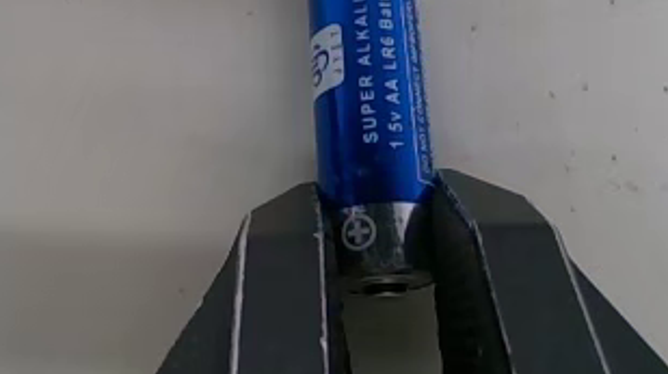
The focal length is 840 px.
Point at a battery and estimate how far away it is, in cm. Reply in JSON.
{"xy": [375, 171], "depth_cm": 9.4}
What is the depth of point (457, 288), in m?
0.08
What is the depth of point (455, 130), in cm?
10.8
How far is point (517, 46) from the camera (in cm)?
11.3
